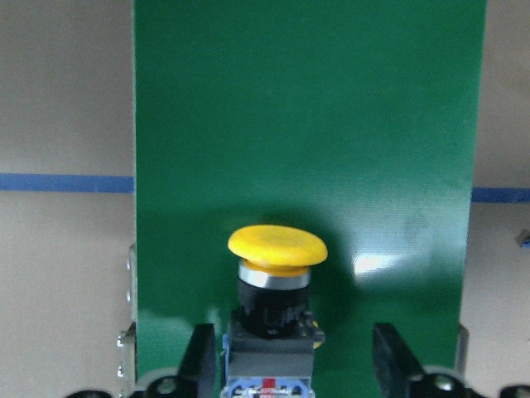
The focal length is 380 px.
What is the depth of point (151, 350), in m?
0.170
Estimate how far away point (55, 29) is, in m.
0.215
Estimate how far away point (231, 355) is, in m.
0.147
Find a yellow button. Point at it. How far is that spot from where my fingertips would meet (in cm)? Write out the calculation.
Where the fingertips would meet: at (296, 338), depth: about 16.0 cm
Yellow button: at (278, 250), depth: about 14.7 cm
Forward = object depth - fingertip depth = 14.7 - 16.0 = -1.3 cm
Right of the fingertips: about -0.8 cm
Down from the fingertips: about -3.8 cm
Total distance = sqrt(forward^2 + right^2 + down^2) = sqrt((-1.3)^2 + (-0.8)^2 + (-3.8)^2) = 4.1 cm
